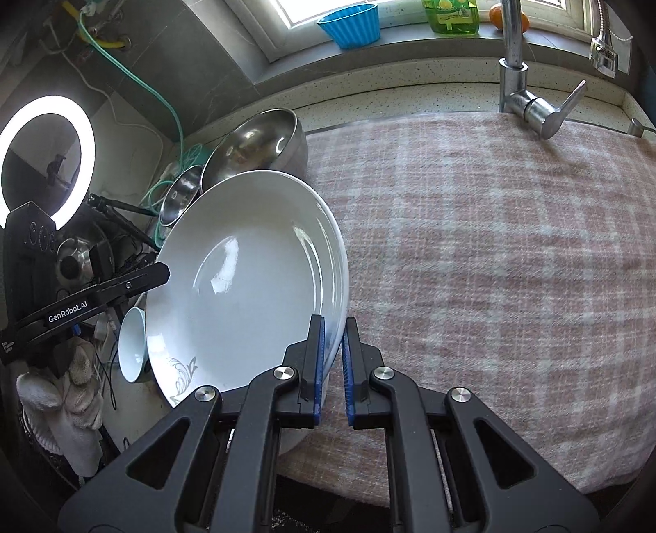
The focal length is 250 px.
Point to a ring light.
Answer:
[46, 159]

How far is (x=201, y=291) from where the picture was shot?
0.613ft

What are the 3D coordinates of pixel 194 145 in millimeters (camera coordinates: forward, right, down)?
(543, -348, -295)

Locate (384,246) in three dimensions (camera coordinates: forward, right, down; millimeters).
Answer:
(226, 50, -12)

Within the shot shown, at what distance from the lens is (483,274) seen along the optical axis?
7.14 inches

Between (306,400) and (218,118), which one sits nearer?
(306,400)

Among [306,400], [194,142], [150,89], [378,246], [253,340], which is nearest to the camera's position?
[306,400]

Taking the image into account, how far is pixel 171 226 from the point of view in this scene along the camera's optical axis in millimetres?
315

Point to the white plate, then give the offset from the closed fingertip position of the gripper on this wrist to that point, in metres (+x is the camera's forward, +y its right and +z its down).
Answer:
(245,287), offset (0.042, -0.060, -0.017)

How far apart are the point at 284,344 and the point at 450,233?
0.17 metres

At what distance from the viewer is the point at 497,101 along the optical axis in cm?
27.2

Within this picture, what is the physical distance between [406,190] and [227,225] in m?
0.17

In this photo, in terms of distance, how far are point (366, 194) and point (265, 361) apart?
19.0cm

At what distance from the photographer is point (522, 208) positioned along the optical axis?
0.597ft

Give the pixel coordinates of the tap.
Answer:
(529, 106)

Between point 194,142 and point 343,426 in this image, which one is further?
point 194,142

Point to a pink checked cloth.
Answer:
[492, 265]

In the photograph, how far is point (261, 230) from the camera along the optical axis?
0.18m

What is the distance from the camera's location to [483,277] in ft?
0.59

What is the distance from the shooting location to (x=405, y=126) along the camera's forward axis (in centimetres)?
27.8

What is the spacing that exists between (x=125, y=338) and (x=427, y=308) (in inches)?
16.25
